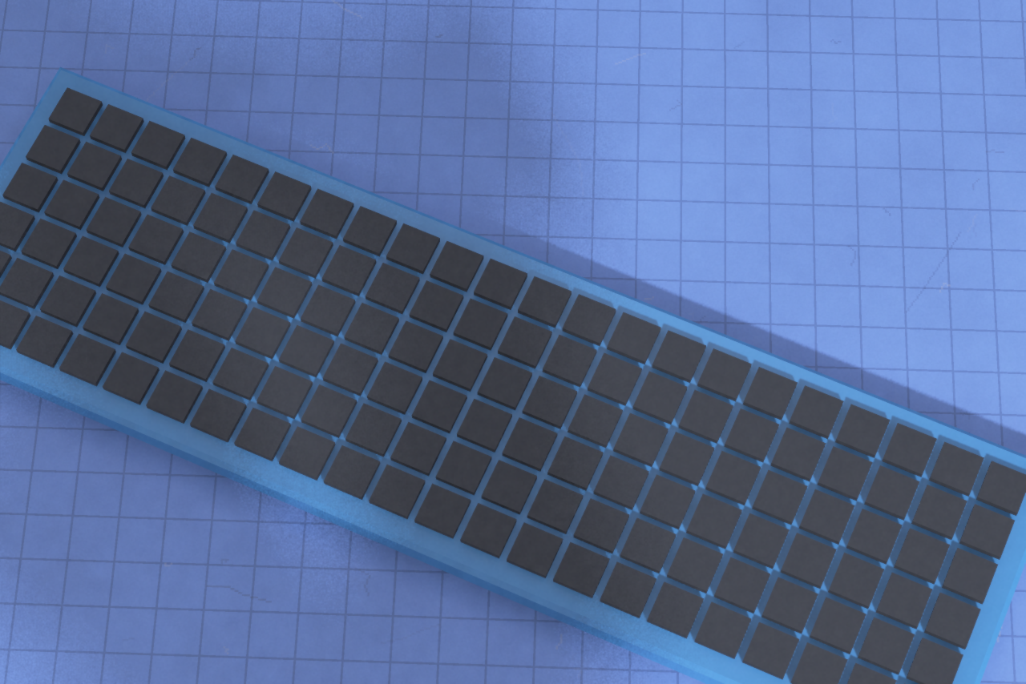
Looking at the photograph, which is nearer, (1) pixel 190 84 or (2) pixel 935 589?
(2) pixel 935 589

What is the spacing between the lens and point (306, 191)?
92.3cm

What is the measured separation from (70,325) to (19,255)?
1.49 inches

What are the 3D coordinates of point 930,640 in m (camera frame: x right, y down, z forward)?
(0.154, 0.110, 0.851)

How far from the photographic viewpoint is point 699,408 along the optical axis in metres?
0.89

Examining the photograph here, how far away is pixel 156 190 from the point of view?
92.7 centimetres

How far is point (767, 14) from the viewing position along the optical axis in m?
0.97

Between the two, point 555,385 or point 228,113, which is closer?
point 555,385

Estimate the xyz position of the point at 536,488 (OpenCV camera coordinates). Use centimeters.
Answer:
(0.9, 5.6, 87.5)

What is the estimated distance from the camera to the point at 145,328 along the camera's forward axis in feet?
2.95

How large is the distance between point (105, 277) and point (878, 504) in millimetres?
314

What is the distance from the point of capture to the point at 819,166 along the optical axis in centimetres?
94.5

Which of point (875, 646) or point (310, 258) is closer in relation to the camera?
point (875, 646)

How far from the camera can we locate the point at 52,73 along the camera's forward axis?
3.166 ft

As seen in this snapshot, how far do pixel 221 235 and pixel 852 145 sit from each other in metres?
0.26

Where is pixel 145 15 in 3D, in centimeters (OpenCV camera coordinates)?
(-15.5, -13.8, 97.6)

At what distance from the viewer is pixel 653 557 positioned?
86.1cm

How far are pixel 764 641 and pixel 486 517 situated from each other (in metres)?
0.11

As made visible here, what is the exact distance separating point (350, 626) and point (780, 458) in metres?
0.17

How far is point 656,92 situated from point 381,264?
14.2cm

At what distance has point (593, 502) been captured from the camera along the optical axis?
87.0cm
